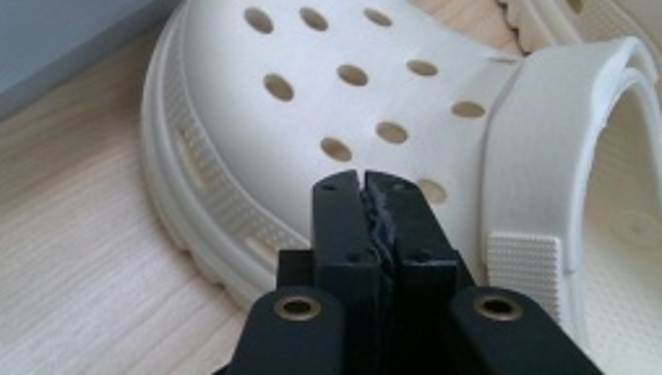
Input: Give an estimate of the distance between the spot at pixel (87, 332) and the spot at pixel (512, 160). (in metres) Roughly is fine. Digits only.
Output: 0.14
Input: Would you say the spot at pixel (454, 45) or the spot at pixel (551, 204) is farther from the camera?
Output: spot at pixel (454, 45)
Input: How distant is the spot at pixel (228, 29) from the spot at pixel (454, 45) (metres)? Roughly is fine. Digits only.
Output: 0.07
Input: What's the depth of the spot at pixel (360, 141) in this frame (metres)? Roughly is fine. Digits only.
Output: 0.16
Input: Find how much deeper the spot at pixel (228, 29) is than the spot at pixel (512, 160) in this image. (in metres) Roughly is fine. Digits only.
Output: 0.02
